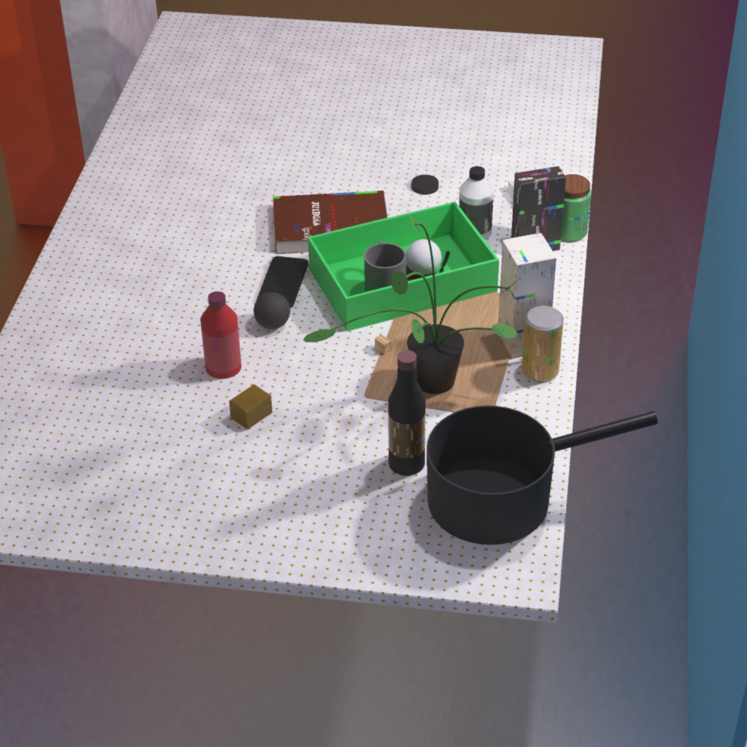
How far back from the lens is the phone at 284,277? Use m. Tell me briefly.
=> The camera is separated from the phone at 284,277 by 3.00 metres.
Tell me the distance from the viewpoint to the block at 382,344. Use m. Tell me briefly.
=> From the lens, the block at 382,344 is about 2.82 metres away.
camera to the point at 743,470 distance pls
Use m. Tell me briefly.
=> Looking through the camera, the point at 743,470 is about 2.69 metres away.
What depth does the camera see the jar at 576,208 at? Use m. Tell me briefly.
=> The jar at 576,208 has a depth from the camera of 3.03 metres.
